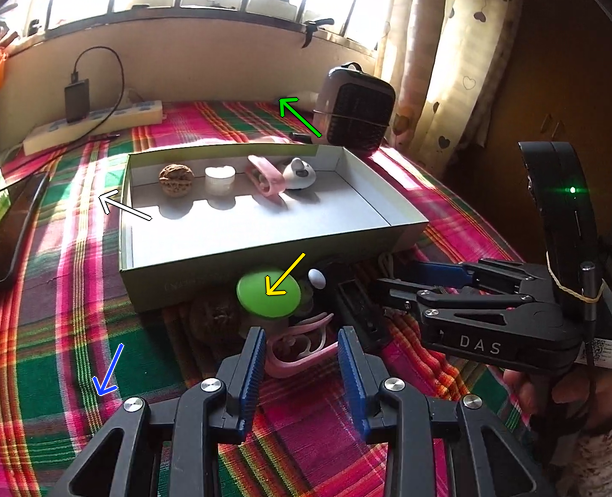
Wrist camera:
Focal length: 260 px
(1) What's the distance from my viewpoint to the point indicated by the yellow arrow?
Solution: 130 mm
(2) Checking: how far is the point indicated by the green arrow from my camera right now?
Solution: 517 mm
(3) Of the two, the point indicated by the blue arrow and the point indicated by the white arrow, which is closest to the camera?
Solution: the point indicated by the blue arrow
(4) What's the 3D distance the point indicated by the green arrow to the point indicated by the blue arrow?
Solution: 589 mm
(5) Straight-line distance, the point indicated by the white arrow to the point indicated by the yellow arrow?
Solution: 194 mm
